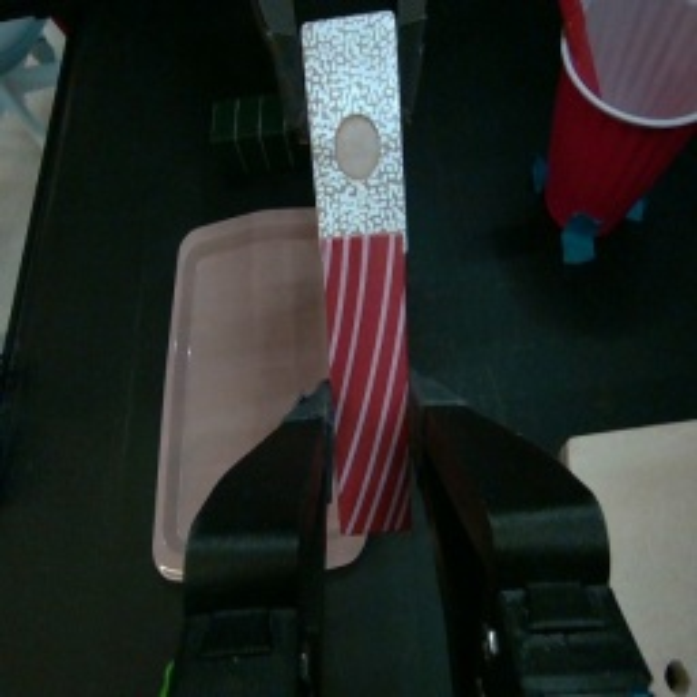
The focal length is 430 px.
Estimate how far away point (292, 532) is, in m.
0.073
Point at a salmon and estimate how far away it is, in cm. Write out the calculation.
Location: (363, 300)
Endpoints: (328, 289), (404, 285)
Apparent size = sqrt((404 - 328)^2 + (289 - 285)^2) = 76 px
True size: about 2.1 cm
Distance = focal length * true size / apparent size = 430 * 2.1 / 76 = 11.9 cm
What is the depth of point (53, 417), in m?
0.308
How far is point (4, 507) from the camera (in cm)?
28.7
